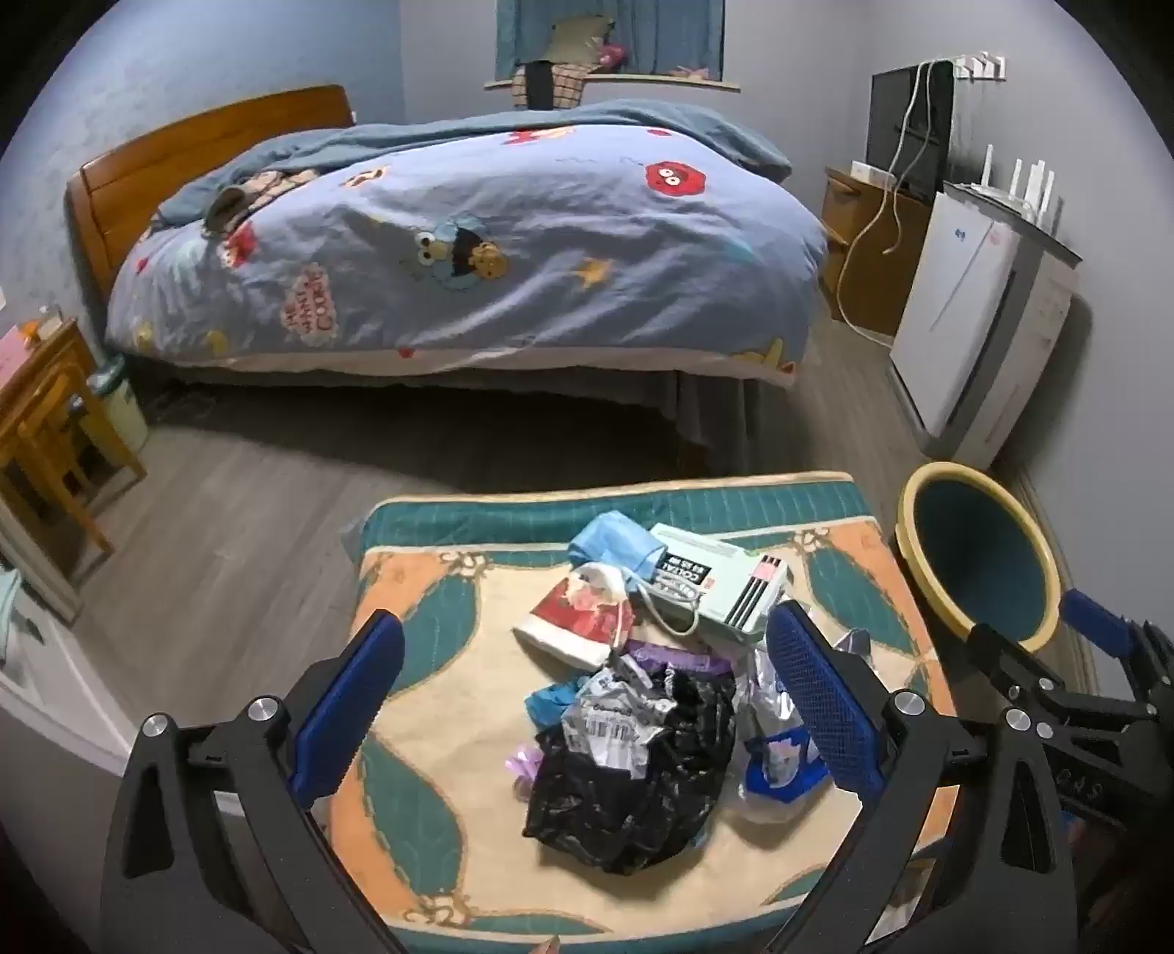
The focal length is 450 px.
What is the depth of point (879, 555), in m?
0.36
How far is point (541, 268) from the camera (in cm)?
53.7
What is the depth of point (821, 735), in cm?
7.5
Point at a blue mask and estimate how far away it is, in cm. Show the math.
Pixel: (617, 541)
Opposite edges: (578, 534), (662, 551)
Apparent size = sqrt((662 - 578)**2 + (551 - 534)**2) = 86 px
Actual size ~ 6.7 cm
Distance = focal length * actual size / apparent size = 450 * 6.7 / 86 = 35.1 cm
